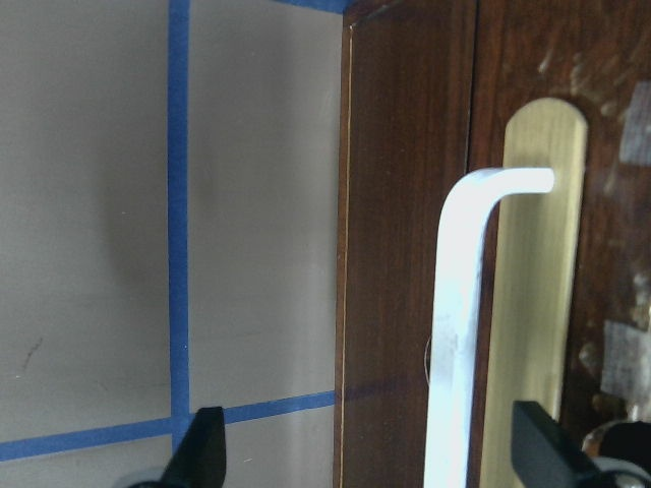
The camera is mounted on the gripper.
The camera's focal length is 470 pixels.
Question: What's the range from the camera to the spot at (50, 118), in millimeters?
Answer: 223 millimeters.

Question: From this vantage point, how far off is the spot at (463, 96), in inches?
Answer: 7.1 inches.

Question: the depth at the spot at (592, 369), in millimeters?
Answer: 132 millimeters.

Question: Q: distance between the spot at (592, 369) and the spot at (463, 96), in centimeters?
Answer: 10.7 centimeters.

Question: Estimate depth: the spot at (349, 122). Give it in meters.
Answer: 0.267 meters.

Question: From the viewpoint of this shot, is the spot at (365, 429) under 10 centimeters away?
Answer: No.

